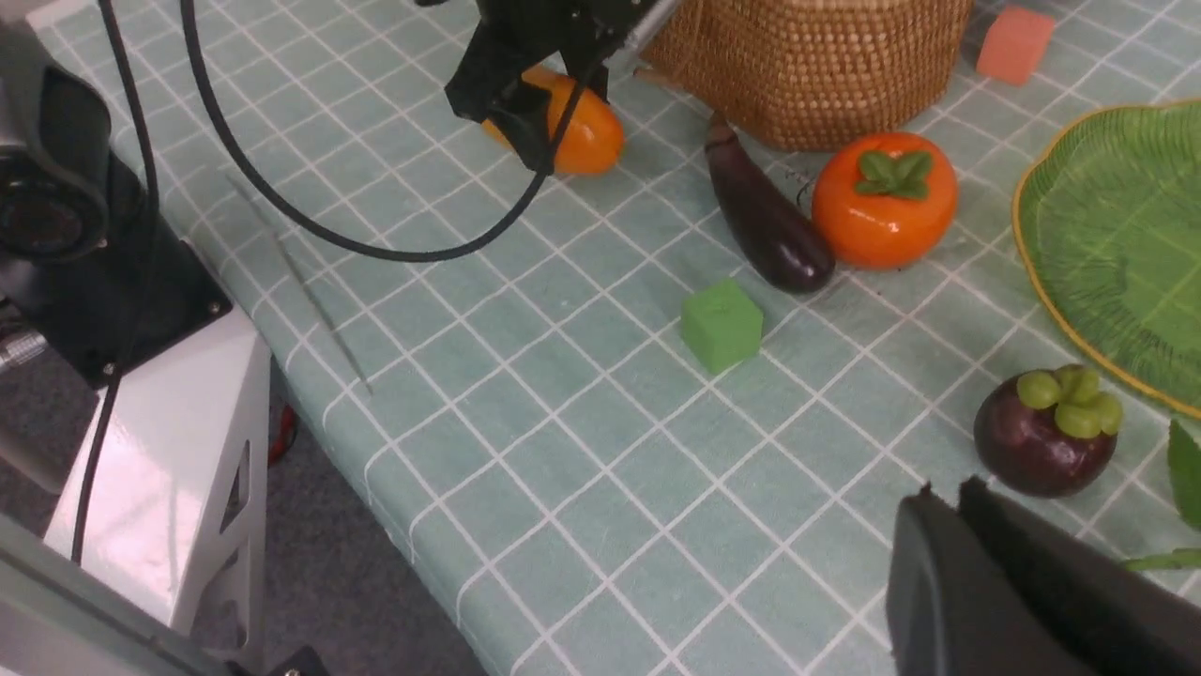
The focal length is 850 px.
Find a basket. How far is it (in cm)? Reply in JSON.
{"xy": [819, 71], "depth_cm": 53.0}
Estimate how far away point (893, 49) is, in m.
0.522
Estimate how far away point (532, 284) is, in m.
0.550
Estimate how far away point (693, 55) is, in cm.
60.3
